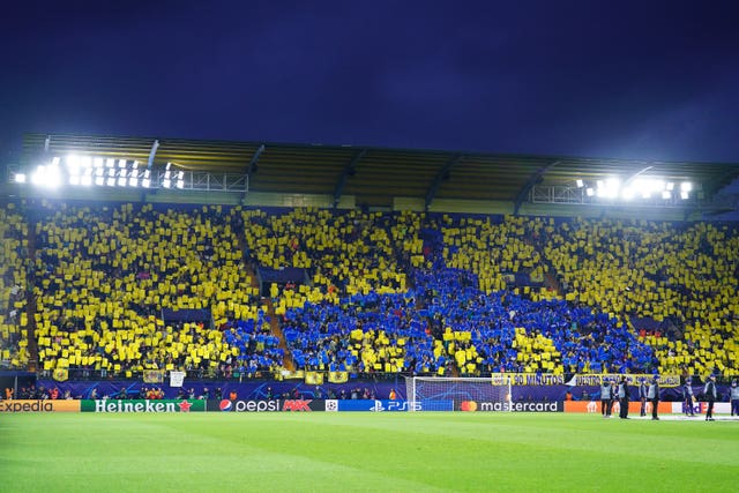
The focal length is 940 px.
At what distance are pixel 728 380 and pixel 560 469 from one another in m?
37.2

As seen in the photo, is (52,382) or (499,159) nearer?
(52,382)

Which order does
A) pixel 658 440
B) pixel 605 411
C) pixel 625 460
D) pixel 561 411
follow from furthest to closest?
pixel 561 411, pixel 605 411, pixel 658 440, pixel 625 460

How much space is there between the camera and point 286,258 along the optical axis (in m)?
54.2

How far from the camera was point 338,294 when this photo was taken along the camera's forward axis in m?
52.6

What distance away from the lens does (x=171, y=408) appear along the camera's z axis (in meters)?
41.4

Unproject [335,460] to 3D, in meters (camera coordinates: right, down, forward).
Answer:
(-0.54, 3.36, 14.77)

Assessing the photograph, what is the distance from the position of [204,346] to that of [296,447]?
96.0 ft

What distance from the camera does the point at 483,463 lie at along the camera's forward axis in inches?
563

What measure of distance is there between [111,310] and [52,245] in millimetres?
6014

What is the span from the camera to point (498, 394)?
148 ft

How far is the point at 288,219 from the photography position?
5625cm

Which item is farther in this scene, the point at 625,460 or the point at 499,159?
the point at 499,159

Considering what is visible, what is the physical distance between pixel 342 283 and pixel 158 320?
11.0 metres

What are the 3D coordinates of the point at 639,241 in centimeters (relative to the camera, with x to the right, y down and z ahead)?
(1734, -30, 6028)

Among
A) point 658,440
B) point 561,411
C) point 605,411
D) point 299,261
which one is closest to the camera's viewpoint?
point 658,440

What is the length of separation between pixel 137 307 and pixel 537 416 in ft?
72.9

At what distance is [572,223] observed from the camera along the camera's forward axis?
60438 mm

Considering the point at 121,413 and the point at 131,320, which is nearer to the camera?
the point at 121,413

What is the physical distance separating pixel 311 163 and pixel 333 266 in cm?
607

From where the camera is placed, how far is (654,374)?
47.4 meters

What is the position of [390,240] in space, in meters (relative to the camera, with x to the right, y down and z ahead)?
(1.30, -0.35, 57.03)

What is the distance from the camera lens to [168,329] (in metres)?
46.8
